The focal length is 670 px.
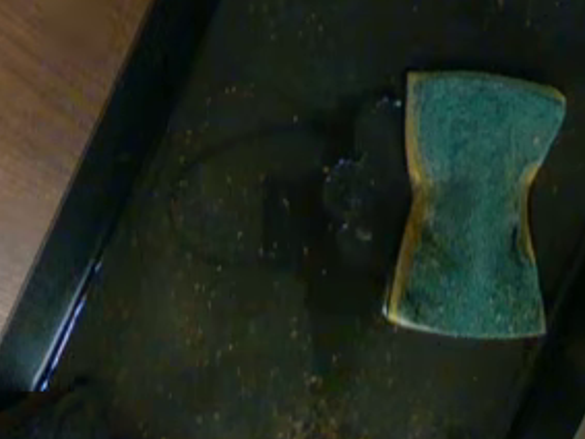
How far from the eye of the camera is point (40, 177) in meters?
0.271

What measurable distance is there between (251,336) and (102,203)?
2.86 inches

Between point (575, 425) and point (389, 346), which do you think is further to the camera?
point (389, 346)

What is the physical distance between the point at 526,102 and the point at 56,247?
0.161 m

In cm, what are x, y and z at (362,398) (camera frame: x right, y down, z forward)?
(2.8, 7.0, 26.8)

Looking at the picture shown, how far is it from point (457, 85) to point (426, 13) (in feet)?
0.139

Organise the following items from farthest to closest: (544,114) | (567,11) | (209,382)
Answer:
1. (209,382)
2. (567,11)
3. (544,114)

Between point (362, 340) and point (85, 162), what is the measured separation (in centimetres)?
11.8

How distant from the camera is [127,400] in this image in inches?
10.90

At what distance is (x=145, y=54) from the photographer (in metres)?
0.225

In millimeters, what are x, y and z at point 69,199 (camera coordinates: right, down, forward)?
(-67, -7, 228)

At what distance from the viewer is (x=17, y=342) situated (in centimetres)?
24.5

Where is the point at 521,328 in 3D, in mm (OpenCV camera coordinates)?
(80, 39, 228)

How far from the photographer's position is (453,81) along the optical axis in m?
0.221

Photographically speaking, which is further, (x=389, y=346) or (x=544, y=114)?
(x=389, y=346)

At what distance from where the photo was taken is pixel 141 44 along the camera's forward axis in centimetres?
21.8

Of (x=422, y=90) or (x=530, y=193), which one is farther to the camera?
(x=530, y=193)

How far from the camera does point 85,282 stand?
0.889 feet

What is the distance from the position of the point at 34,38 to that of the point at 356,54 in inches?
4.60

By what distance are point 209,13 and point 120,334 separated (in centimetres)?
12.4

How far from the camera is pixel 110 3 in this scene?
0.260m

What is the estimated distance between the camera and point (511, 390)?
10.28 inches

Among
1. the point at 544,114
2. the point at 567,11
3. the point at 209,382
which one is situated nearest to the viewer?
the point at 544,114
